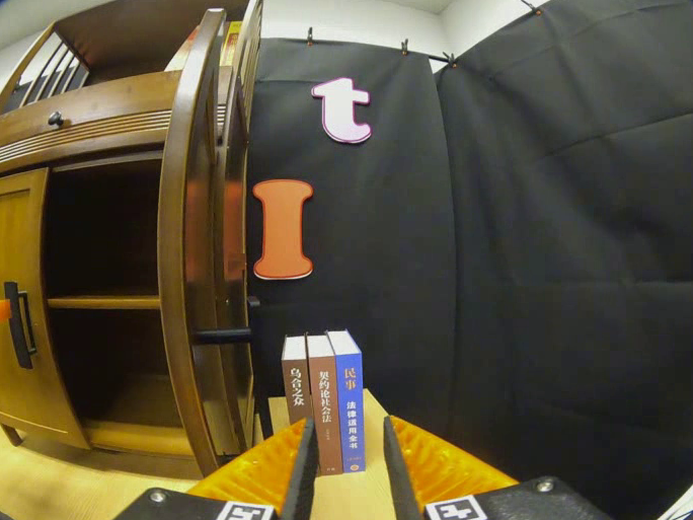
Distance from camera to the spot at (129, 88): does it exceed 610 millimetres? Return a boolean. False
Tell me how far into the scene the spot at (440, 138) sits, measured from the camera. Its depth is about 1078 millimetres.
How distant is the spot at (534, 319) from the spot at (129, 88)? Straight line: 1043 millimetres.
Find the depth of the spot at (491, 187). That's 913 millimetres.
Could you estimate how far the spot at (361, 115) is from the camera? I'd say 1034 millimetres.
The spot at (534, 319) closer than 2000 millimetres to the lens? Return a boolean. True
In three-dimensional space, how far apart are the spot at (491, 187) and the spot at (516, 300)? It comes to 398 millimetres.
